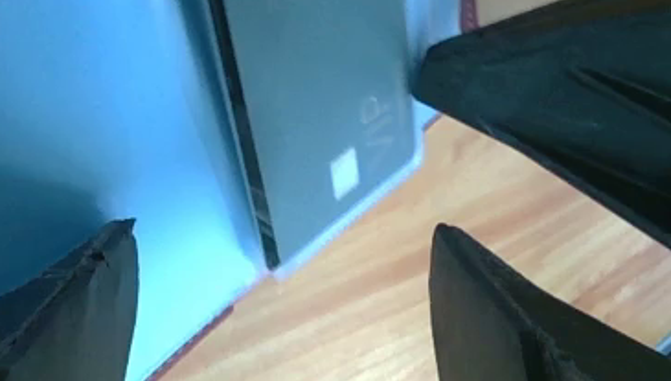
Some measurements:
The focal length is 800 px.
Query: Give me the depth of the surface at (456, 56). Answer in a sentence.
Result: Relative to the camera, the surface at (456, 56) sits at a depth of 0.182 m.
Query: Of the two, the surface at (515, 56) and the surface at (372, 277), which one is farther back? Answer in a sentence.
Result: Comparing how far the surface at (515, 56) and the surface at (372, 277) are from the camera, the farther is the surface at (372, 277).
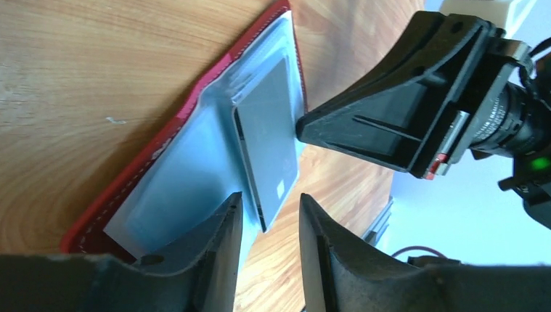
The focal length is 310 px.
Query: Give me the depth of the surface at (313, 90). Answer in a sentence.
Result: Relative to the camera, the surface at (313, 90) sits at a depth of 0.242 m.
Query: Of the two, the surface at (288, 299) and the surface at (419, 59), which one is farther back? Answer in a sentence.
Result: Comparing how far the surface at (288, 299) and the surface at (419, 59) are from the camera, the farther is the surface at (288, 299).
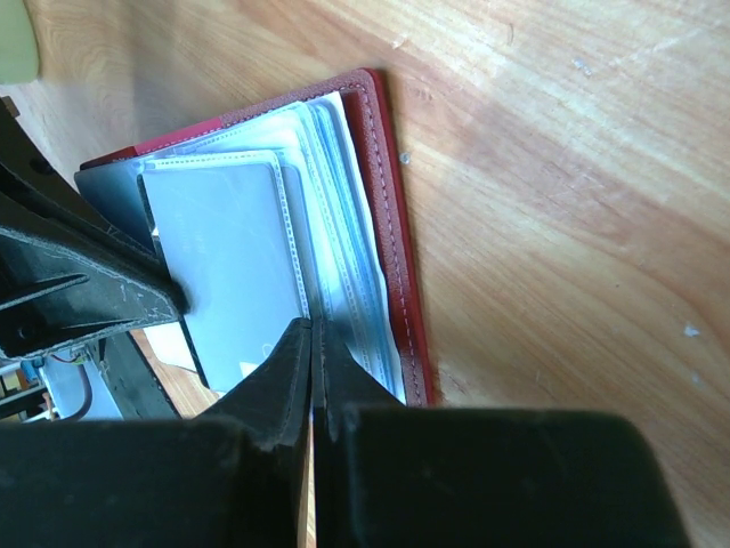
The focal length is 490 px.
Query: Give me the depth of the surface at (381, 159). Answer in a sentence.
Result: Relative to the camera, the surface at (381, 159) sits at a depth of 0.122 m.
Query: Of the two, the surface at (655, 440) and the surface at (108, 410), which one is farther back? Answer in a sentence.
Result: Comparing how far the surface at (655, 440) and the surface at (108, 410) are from the camera, the farther is the surface at (108, 410).
